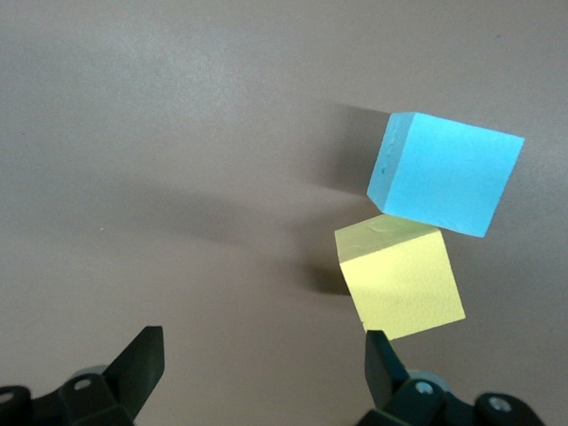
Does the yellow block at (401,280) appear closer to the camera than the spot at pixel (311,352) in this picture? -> yes
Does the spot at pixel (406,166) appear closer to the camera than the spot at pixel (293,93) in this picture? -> yes
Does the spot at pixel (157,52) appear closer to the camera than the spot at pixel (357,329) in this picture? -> yes
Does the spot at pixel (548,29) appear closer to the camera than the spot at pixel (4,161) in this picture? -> yes
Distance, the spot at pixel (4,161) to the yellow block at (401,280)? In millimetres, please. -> 308 millimetres
